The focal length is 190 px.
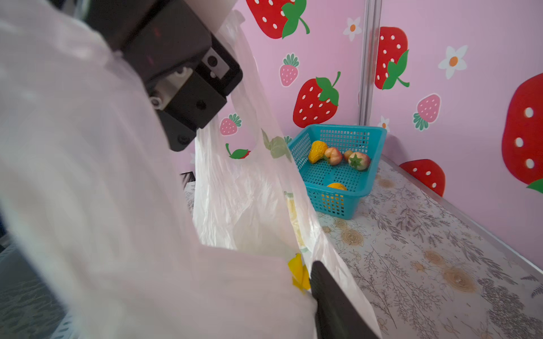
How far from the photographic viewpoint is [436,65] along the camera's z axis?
1.498ft

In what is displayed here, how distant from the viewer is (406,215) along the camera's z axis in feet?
1.46

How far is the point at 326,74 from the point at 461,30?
0.35m

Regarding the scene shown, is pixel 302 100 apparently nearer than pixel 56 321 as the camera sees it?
No

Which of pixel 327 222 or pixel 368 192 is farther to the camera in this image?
pixel 327 222

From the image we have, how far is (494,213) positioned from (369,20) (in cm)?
59.2

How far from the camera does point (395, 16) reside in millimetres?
547

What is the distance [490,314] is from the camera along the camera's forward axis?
11.00 inches

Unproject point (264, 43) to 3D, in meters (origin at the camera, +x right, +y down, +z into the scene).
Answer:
(-0.014, -0.373, 0.620)

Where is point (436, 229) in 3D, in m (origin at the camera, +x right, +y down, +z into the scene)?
(0.360, 0.129, 0.406)

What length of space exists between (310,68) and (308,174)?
1.148ft

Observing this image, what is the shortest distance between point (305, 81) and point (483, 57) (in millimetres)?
436

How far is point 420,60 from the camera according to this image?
0.50 meters

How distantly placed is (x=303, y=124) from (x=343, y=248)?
477 millimetres

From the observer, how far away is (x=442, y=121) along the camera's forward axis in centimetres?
46.6

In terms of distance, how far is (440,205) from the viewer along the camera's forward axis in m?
0.45

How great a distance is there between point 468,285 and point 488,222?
174mm

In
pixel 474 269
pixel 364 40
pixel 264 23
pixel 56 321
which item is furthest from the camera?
pixel 364 40

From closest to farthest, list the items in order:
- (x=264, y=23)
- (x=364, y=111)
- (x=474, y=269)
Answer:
(x=474, y=269) < (x=264, y=23) < (x=364, y=111)

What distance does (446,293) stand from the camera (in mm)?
309

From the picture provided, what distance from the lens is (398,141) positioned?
0.62 meters

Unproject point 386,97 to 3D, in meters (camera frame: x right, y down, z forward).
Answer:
(0.398, -0.214, 0.637)

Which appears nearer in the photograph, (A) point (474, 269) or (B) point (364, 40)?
(A) point (474, 269)
